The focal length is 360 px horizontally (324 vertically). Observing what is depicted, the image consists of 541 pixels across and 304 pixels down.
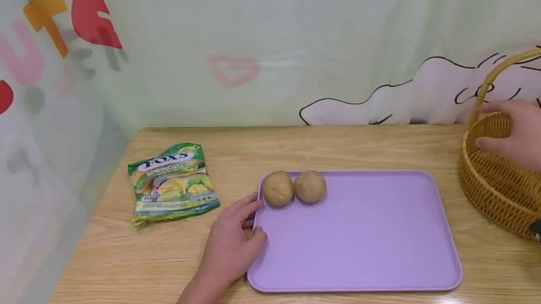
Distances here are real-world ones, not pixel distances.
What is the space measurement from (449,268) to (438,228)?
63 mm

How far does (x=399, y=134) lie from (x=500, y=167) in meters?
0.190

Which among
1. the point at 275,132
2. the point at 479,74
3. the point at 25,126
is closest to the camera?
the point at 25,126

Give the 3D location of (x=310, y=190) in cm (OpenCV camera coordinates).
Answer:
(6.7, 6.8, 59.6)

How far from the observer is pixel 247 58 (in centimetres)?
56.7

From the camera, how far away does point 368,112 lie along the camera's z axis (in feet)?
2.302

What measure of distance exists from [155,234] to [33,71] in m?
0.310

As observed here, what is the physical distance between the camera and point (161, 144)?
772 millimetres

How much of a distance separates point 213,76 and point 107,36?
171mm

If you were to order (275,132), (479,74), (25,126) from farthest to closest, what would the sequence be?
(275,132) > (479,74) > (25,126)

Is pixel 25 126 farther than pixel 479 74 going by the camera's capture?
No

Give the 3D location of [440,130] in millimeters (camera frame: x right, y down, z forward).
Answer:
(343, -47, 690)

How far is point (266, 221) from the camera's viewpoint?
596 millimetres

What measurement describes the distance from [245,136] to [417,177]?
350 millimetres

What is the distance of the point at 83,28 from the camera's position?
1.883 ft

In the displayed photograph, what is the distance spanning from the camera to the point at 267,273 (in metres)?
0.543

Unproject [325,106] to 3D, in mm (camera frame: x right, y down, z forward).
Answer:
(107, -98, 684)

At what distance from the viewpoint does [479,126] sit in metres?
0.614

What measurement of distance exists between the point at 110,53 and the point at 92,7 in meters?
0.086

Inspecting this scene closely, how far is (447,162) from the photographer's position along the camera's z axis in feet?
2.057

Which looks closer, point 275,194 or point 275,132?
point 275,194

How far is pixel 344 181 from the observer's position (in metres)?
0.627

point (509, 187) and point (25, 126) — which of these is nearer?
point (25, 126)
